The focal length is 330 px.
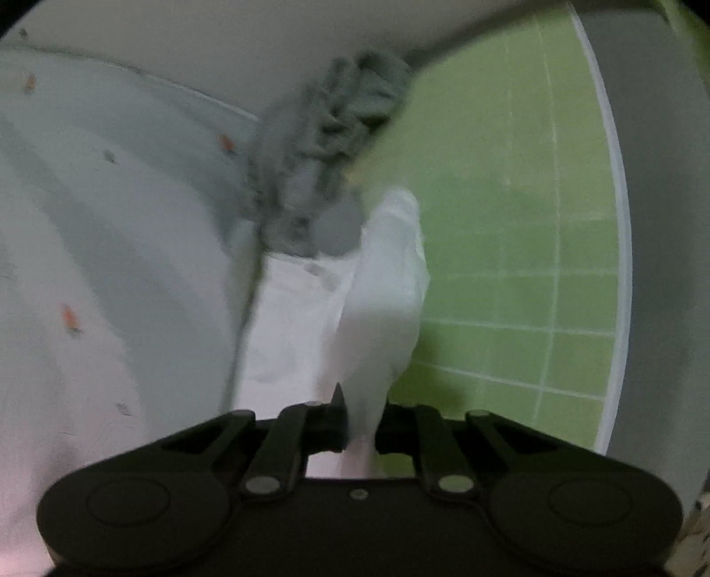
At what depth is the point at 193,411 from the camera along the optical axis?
0.55m

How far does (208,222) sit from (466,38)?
0.54 metres

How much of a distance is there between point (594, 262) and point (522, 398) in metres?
0.11

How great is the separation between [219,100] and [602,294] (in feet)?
2.40

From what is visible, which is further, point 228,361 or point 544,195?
point 228,361

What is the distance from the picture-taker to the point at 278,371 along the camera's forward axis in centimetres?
47.4

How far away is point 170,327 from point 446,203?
0.50 meters

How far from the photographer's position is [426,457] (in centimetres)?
6.5

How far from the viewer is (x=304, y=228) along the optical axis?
468 mm

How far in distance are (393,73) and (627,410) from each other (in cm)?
46.7

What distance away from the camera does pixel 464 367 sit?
0.821 ft

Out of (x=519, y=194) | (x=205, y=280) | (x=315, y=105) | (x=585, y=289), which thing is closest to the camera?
(x=585, y=289)

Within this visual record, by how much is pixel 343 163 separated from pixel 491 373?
1.116 ft

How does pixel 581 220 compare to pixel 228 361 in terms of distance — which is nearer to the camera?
pixel 581 220

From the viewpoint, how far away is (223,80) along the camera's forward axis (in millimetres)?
488

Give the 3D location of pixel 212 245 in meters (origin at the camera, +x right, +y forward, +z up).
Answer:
(-0.280, 0.568, 0.118)

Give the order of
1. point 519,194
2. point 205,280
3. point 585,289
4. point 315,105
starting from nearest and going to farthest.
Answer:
1. point 585,289
2. point 519,194
3. point 315,105
4. point 205,280

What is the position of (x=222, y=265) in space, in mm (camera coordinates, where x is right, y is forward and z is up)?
(-262, 581, 81)

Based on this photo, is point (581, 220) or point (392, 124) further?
point (392, 124)

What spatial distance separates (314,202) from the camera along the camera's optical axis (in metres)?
0.43

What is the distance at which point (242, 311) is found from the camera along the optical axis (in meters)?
0.60

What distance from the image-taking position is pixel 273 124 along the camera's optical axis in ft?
1.44

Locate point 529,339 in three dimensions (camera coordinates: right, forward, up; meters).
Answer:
(0.118, 0.210, -0.022)
